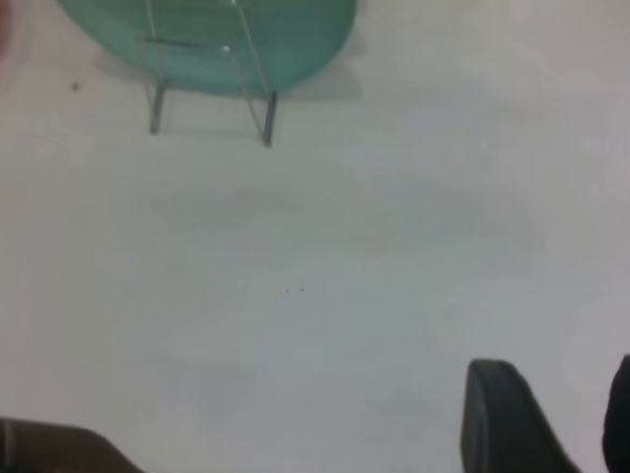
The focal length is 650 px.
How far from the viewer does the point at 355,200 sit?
454 mm

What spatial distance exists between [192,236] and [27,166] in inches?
5.23

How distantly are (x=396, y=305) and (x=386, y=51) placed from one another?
0.20 meters

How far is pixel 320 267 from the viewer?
1.426 ft

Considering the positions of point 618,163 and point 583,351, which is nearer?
point 583,351

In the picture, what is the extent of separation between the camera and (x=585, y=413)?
398 mm

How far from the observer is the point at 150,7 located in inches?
16.84

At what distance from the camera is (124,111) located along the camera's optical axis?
483 mm

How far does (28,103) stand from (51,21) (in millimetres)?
77

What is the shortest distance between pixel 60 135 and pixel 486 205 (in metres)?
0.31

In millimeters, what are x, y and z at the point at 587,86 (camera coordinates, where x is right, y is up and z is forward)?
(198, 109, 488)

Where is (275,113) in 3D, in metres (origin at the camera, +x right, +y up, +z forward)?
(-0.029, 0.090, 0.481)

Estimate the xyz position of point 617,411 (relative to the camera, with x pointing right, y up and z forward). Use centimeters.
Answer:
(5.7, -3.3, 12.6)

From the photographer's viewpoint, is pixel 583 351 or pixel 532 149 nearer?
pixel 583 351

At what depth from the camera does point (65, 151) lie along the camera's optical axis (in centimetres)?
47.0

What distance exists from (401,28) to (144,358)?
31.0 centimetres

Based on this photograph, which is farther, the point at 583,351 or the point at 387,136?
the point at 387,136

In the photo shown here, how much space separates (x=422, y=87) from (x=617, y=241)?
0.17 meters

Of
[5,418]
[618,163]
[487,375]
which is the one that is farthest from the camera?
[618,163]

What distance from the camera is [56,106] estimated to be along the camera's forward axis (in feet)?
1.59

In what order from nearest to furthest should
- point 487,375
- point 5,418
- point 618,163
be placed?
point 487,375
point 5,418
point 618,163

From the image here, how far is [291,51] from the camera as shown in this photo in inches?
17.19

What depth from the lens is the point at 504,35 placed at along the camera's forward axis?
0.51 metres
